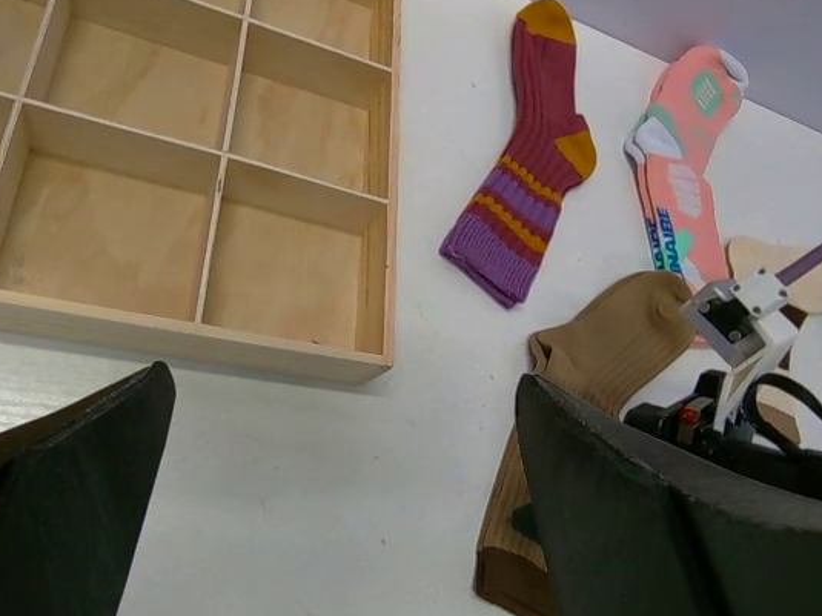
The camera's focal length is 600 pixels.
**Question:** L/R offset to the ribbed sock at pixel column 497, row 240 from the tips?
A) 0.103 metres left
B) 0.103 metres right
**Answer:** B

**Question:** Tell me the distance from the viewpoint to the brown sock at pixel column 630, row 332.
A) 3.558 metres
B) 0.493 metres
C) 0.953 metres
D) 1.841 metres
**Answer:** B

**Question:** does the gripper need to shift right to line up with the brown sock at pixel column 630, row 332
A) Yes
B) No
**Answer:** A

